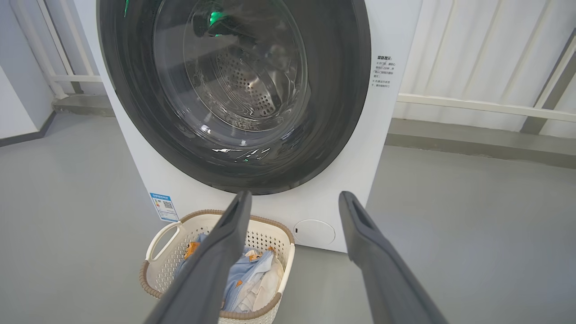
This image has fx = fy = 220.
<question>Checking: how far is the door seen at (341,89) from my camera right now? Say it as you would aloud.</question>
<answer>three hundred fourteen millimetres</answer>
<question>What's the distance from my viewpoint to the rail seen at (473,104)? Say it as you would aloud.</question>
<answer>one thousand twelve millimetres</answer>
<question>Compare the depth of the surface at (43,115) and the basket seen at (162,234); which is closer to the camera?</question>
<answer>the basket seen at (162,234)</answer>
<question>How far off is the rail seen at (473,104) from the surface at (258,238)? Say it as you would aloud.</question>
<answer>one thousand one hundred fifty-four millimetres</answer>
